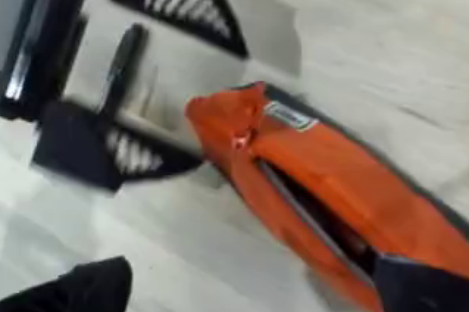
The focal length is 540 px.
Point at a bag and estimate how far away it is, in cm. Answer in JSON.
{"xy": [338, 196], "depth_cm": 30.6}
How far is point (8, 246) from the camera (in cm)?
52.9
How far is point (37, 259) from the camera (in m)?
0.52
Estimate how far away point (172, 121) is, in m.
0.45
